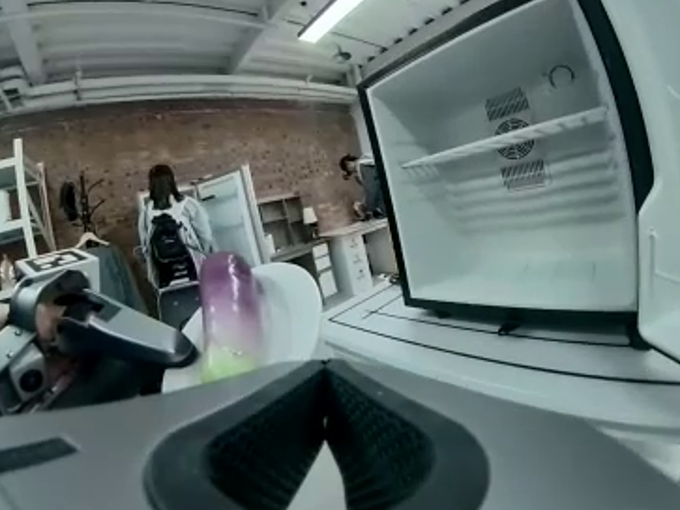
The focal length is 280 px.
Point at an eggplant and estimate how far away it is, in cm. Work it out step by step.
Location: (231, 302)
Edge pixels: (203, 317), (261, 315)
Size in pixels = √((261 − 203)² + (317 − 315)²) = 58 px
Actual size ≈ 3.7 cm
Distance = focal length × actual size ÷ size in pixels = 280 × 3.7 ÷ 58 = 17.9 cm
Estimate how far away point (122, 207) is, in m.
2.271
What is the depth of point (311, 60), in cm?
329.5
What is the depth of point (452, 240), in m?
0.635
